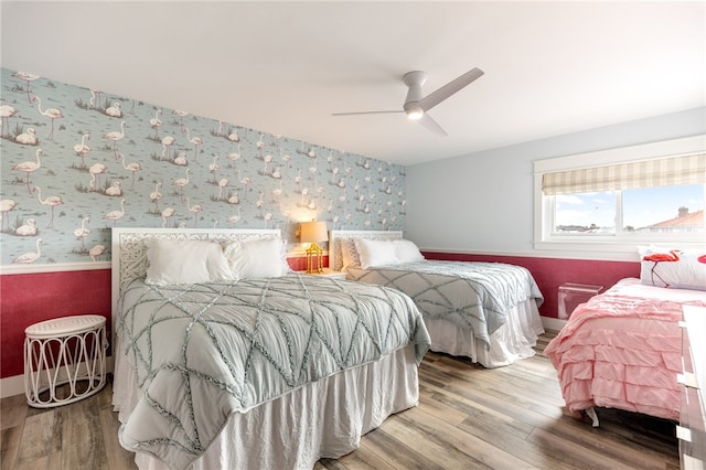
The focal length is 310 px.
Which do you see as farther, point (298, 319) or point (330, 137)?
point (330, 137)

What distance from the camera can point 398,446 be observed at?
1699 millimetres

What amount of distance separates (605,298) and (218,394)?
2.44m

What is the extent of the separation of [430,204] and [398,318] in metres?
3.22

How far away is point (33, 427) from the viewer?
6.05 ft

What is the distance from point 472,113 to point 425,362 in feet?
7.77

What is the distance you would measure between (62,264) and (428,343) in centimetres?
278

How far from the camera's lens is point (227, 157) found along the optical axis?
128 inches

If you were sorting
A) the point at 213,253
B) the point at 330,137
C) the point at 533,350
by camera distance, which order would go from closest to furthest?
the point at 213,253 → the point at 533,350 → the point at 330,137

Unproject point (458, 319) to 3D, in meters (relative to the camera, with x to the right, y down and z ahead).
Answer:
(0.94, 0.75, 2.77)

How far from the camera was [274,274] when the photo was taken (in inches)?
110

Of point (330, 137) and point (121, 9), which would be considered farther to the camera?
point (330, 137)

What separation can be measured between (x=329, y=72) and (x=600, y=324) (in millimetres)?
2366

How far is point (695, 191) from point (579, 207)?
93 cm

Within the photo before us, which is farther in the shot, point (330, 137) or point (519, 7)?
point (330, 137)

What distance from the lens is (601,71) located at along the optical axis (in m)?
2.20

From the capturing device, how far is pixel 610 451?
5.37 feet

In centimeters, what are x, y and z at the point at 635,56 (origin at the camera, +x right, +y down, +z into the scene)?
(184, -116, 202)

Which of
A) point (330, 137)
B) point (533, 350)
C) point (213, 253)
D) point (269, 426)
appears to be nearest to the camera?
point (269, 426)

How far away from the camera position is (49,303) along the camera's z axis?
7.63 feet

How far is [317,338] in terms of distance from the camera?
60.9 inches

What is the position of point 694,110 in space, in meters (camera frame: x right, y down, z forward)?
(3.17, -1.15, 2.89)

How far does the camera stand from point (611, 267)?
332cm
